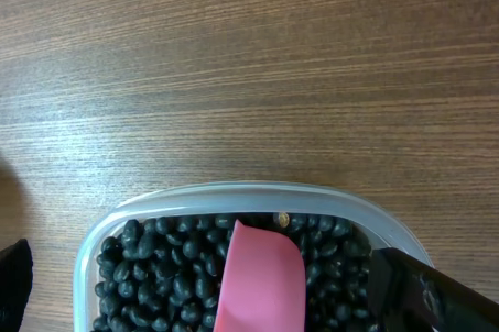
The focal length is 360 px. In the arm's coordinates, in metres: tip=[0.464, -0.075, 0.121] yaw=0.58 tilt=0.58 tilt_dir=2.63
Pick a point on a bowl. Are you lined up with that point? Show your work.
Bowl: pixel (217, 198)
Where the gripper would land: (251, 222)
Offset right in the image ≈ -0.014 m
Offset up in the image ≈ 0.010 m
Image right, in the arm's axes = (cos(yaw), sin(yaw)) = (cos(0.58), sin(0.58)) = (0.836, 0.548)
Image up, in the arm's axes = (-sin(yaw), cos(yaw)) = (-0.548, 0.836)
Move = offset right × image right + offset up × image up = -0.014 × (0.836, 0.548) + 0.010 × (-0.548, 0.836) = (-0.017, 0.001) m
Goal = tip + move = (0.464, -0.075) + (-0.017, 0.001) = (0.447, -0.074) m
Distance to move = √((-0.017)² + 0.001²) = 0.017 m
Lined up (within 0.02 m)? 0.017 < 0.02, so yes
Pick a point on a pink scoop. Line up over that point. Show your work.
Pink scoop: pixel (261, 297)
Where the gripper would land: (251, 222)
Offset right in the image ≈ 0.007 m
Offset up in the image ≈ -0.027 m
Image right, in the arm's axes = (cos(yaw), sin(yaw)) = (cos(0.58), sin(0.58)) = (0.836, 0.548)
Image up, in the arm's axes = (-sin(yaw), cos(yaw)) = (-0.548, 0.836)
Move = offset right × image right + offset up × image up = 0.007 × (0.836, 0.548) + (-0.027) × (-0.548, 0.836) = (0.021, -0.019) m
Goal = tip + move = (0.464, -0.075) + (0.021, -0.019) = (0.485, -0.094) m
Distance to move = √(0.021² + (-0.019)²) = 0.028 m
Lined up already (within 0.02 m)? 0.028 ≥ 0.02, so no
